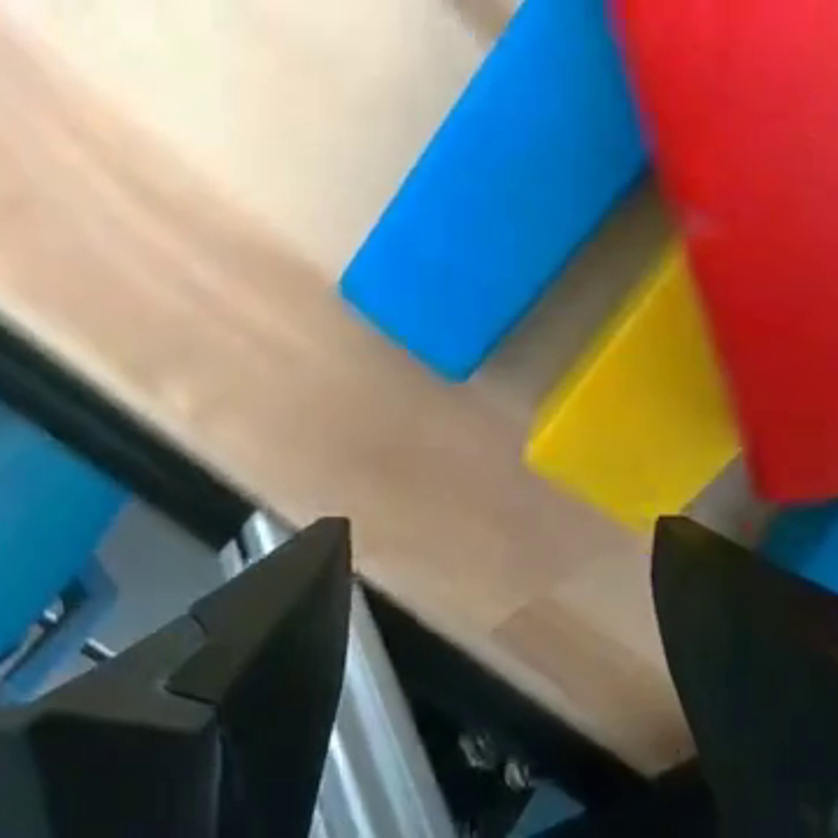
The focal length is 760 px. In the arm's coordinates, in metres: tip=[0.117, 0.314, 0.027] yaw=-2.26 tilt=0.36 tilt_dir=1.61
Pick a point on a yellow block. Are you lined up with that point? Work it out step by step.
Yellow block: at (631, 434)
Spot straight below the gripper: (531, 450)
Gap right in the picture ≈ 0.015 m
Gap up in the picture ≈ 0.013 m
Picture right, in the arm's axes = (cos(yaw), sin(yaw)) = (cos(-2.26), sin(-2.26)) = (-0.636, -0.772)
Picture up, in the arm's axes = (-sin(yaw), cos(yaw)) = (0.772, -0.636)
Move = gap right × picture right + gap up × picture up = 0.015 × (-0.636, -0.772) + 0.013 × (0.772, -0.636) = (0.000, -0.020) m
Goal = tip + move = (0.117, 0.314) + (0.000, -0.020) = (0.117, 0.294) m
Length of the move = √(0.000² + (-0.020)²) = 0.02000 m
Lined up (within 0.02 m)? 0.02000 ≥ 0.02, so no
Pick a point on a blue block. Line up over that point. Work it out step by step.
Blue block: at (522, 175)
Spot straight below the gripper: (531, 450)
Gap right in the picture ≈ -0.004 m
Gap up in the picture ≈ 0.047 m
Picture right, in the arm's axes = (cos(yaw), sin(yaw)) = (cos(-2.26), sin(-2.26)) = (-0.636, -0.772)
Picture up, in the arm's axes = (-sin(yaw), cos(yaw)) = (0.772, -0.636)
Move = gap right × picture right + gap up × picture up = -0.004 × (-0.636, -0.772) + 0.047 × (0.772, -0.636) = (0.039, -0.027) m
Goal = tip + move = (0.117, 0.314) + (0.039, -0.027) = (0.156, 0.287) m
Length of the move = √(0.039² + (-0.027)²) = 0.047 m
Lined up already (within 0.02 m)? 0.047 ≥ 0.02, so no
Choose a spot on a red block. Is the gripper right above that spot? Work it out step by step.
Red block: at (818, 101)
Spot straight below the gripper: (531, 450)
Gap right in the picture ≈ 0.026 m
Gap up in the picture ≈ 0.061 m
Picture right, in the arm's axes = (cos(yaw), sin(yaw)) = (cos(-2.26), sin(-2.26)) = (-0.636, -0.772)
Picture up, in the arm's axes = (-sin(yaw), cos(yaw)) = (0.772, -0.636)
Move = gap right × picture right + gap up × picture up = 0.026 × (-0.636, -0.772) + 0.061 × (0.772, -0.636) = (0.031, -0.059) m
Goal = tip + move = (0.117, 0.314) + (0.031, -0.059) = (0.148, 0.255) m
Length of the move = √(0.031² + (-0.059)²) = 0.067 m
Lined up (within 0.02 m)? 0.067 ≥ 0.02, so no
